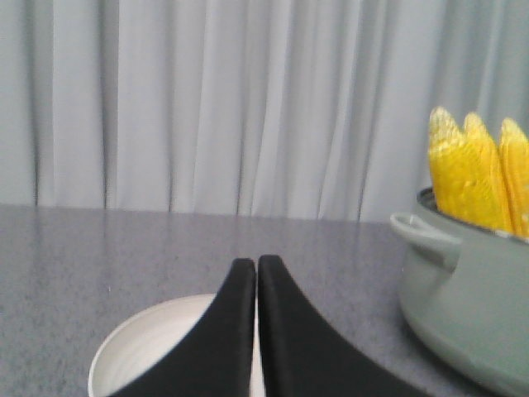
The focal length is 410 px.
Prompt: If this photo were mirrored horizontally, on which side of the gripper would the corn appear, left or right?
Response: left

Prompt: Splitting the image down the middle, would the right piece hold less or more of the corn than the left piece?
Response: more

